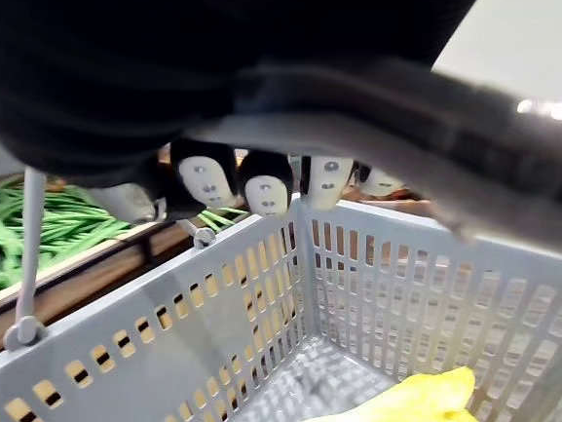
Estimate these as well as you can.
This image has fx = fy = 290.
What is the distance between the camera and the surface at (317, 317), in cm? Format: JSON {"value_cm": 33.4}
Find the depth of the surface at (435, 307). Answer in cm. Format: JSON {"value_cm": 23.3}
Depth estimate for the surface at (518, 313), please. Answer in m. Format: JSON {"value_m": 0.199}
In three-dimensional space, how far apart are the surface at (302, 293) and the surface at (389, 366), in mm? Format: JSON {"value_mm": 105}
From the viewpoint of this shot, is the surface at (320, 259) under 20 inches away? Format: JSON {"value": true}
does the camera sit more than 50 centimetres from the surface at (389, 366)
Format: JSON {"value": false}
